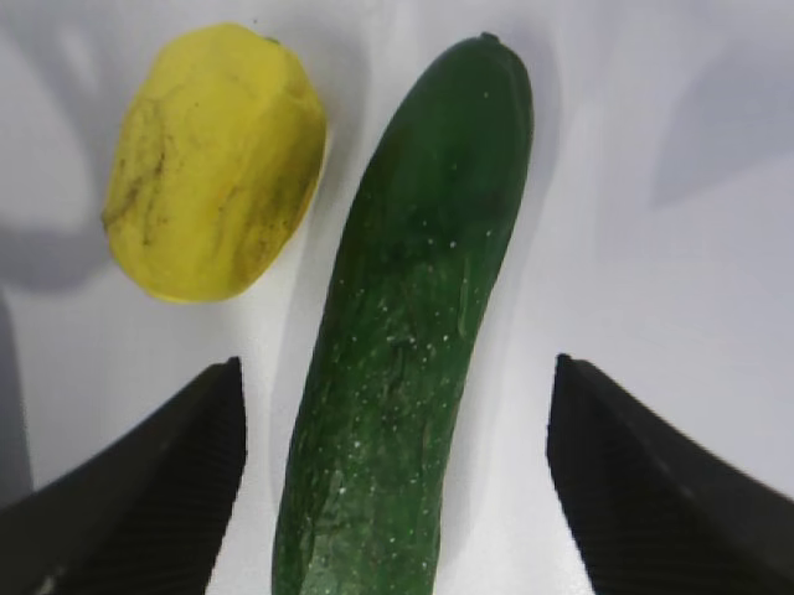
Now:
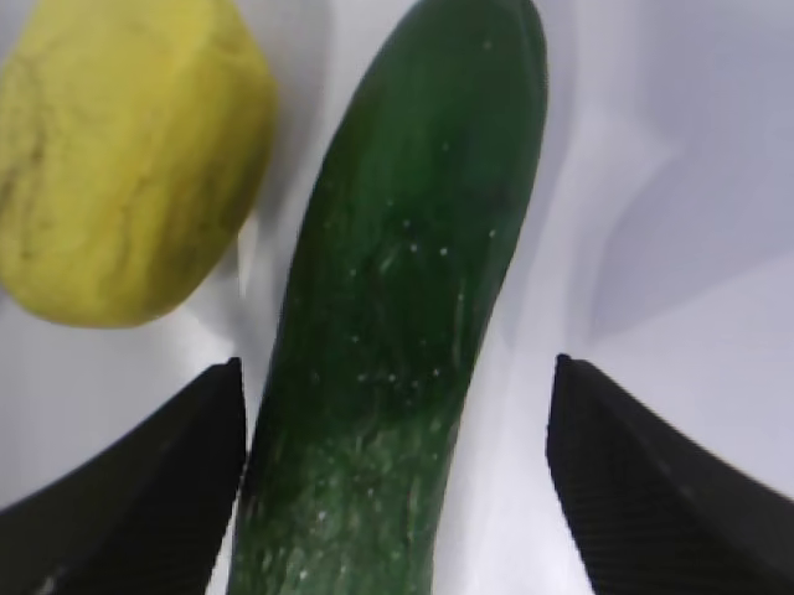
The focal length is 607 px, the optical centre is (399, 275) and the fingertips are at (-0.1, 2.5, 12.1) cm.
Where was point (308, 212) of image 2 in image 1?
[350, 216]
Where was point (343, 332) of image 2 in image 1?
[376, 304]
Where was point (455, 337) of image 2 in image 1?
[461, 312]
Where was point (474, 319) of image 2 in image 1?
[475, 298]
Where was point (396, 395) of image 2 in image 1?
[415, 353]
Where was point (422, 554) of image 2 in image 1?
[433, 484]
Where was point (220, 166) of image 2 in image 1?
[286, 181]
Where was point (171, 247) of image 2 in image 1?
[250, 240]
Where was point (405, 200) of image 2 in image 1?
[424, 205]
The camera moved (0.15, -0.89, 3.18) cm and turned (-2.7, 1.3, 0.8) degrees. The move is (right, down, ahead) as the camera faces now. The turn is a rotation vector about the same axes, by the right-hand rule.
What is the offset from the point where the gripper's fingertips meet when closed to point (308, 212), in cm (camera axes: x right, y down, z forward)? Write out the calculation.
In image 1: (350, 216)
Lens distortion: small
Corrected for the turn = (350, 216) rotated by (2.7, -1.3, -0.8) degrees = (335, 188)
Disparity in x = 335 - 308 = 27 px
Pixels from centre = 335 - 399 = -64 px
Depth = (focal length * move right - pixels from centre * move ahead) / disparity = (607 * 0.15 - (-64) * 3.18) / 27 = (91.05 - (-203.52)) / 27 = 294.57 / 27 = 10.9 cm
Right of the camera = (x - centre x) * depth / focal length = (308 - 399) * 10.9 / 607 = -1.6 cm
Down from the camera = (y - centre y) * depth / focal length = (212 - 275) * 10.9 / 607 = -1.1 cm
From the fingertips = (right, down, depth) - fingertips = (-1.6, -1.1, 10.9) - (-0.1, 2.5, 12.1) = (-1.5, -3.6, -1.2) cm
Would closing now pinch that exact spot? no
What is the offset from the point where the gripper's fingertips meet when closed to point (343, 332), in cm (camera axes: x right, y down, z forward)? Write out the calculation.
In image 1: (376, 304)
Lens distortion: small
Corrected for the turn = (376, 304) rotated by (2.7, -1.3, -0.8) degrees = (362, 276)
Disparity in y = 276 - 332 = -56 px
Pixels from centre = 276 - 275 = 1 px
Depth = (focal length * move down - pixels from centre * move ahead) / disparity = (607 * (-0.89) - 1 * 3.18) / (-56) = (-540.23 - 3.18) / (-56) = -543.41 / (-56) = 9.7 cm
Right of the camera = (x - centre x) * depth / focal length = (343 - 399) * 9.7 / 607 = -0.9 cm
Down from the camera = (y - centre y) * depth / focal length = (332 - 275) * 9.7 / 607 = 0.9 cm
From the fingertips = (right, down, depth) - fingertips = (-0.9, 0.9, 9.7) - (-0.1, 2.5, 12.1) = (-0.8, -1.6, -2.4) cm
Would closing now pinch that exact spot? no
